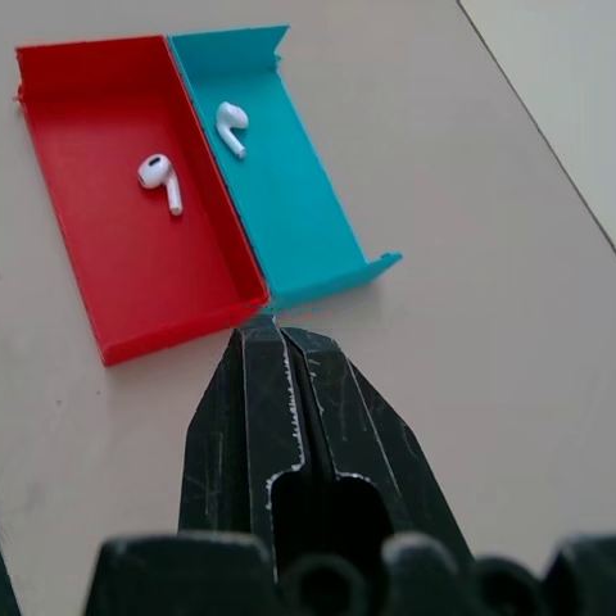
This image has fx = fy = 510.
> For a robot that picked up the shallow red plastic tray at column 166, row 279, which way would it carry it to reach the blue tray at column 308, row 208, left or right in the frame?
Right.
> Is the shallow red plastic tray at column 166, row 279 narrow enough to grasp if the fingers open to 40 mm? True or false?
False.
